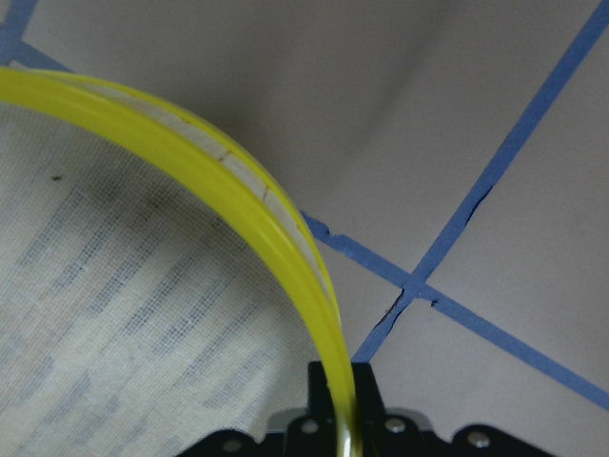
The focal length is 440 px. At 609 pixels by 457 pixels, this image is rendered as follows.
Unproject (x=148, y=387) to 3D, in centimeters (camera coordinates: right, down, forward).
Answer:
(-6.9, 6.9, 18.9)

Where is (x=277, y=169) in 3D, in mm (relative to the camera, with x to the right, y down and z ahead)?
(-17, -28, 225)

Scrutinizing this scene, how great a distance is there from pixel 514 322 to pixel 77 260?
22.5 cm

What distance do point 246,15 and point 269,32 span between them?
13 millimetres

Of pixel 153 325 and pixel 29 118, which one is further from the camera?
pixel 153 325

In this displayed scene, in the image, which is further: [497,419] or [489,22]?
[497,419]

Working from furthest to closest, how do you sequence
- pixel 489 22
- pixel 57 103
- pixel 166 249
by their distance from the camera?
1. pixel 489 22
2. pixel 166 249
3. pixel 57 103

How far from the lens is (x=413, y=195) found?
230mm

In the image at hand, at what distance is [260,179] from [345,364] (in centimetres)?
6.4

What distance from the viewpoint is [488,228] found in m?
0.235

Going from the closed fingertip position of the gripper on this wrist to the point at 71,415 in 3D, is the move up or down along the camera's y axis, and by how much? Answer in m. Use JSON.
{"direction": "down", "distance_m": 0.022}

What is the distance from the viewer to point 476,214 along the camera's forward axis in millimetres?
233

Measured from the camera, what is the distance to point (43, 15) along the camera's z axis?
0.204m

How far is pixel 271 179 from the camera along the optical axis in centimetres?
15.9

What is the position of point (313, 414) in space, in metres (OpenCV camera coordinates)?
(0.001, 0.051, 0.119)

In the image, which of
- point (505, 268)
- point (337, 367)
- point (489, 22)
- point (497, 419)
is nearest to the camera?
point (337, 367)

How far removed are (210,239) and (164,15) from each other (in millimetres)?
114

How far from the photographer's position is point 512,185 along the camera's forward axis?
229 mm

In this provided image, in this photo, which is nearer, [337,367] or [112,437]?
[337,367]

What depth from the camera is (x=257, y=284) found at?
6.74 inches

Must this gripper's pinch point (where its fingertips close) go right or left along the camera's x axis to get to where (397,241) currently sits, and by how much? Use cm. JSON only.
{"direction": "right", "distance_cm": 3.6}

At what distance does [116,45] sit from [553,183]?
0.749 ft

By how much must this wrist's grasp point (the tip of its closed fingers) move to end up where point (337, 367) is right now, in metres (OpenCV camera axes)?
(-0.003, -0.018, -0.027)

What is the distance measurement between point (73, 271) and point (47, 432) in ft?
0.244

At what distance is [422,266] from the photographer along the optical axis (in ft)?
0.787

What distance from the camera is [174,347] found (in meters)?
0.185

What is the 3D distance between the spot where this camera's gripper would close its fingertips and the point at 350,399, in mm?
27
